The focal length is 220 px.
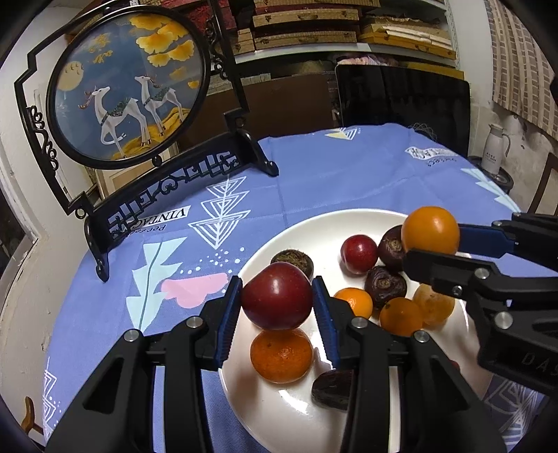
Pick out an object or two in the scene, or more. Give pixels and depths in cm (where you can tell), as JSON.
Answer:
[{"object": "white plate", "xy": [279, 411], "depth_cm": 11.8}, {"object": "dark red plum", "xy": [277, 300], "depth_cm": 10.2}, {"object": "blue patterned tablecloth", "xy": [349, 167], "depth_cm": 37.1}, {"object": "orange", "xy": [281, 354], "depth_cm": 12.7}, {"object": "white jug", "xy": [497, 148]}, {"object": "black-framed round deer screen", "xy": [129, 87], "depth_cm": 23.0}]

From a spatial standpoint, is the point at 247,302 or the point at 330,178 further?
the point at 330,178

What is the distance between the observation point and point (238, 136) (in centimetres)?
39.5

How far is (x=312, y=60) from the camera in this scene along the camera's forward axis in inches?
33.87

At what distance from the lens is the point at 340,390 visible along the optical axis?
0.103m

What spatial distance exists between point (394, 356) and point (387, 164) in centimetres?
37.7

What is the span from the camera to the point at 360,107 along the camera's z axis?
0.891 metres

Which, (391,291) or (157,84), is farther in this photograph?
(157,84)

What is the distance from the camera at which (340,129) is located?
528mm

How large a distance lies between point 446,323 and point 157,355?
0.222m

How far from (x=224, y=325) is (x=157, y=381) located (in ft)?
0.557

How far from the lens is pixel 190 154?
1.181ft

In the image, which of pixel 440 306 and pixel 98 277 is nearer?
pixel 440 306

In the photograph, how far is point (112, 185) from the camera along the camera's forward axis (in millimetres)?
1030

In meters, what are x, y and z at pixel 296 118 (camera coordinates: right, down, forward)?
(0.104, -0.567, 0.995)

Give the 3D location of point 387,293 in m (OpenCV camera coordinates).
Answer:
(0.095, 0.055, 0.160)

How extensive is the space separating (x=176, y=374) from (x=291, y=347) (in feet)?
0.317

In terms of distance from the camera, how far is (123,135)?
0.266m
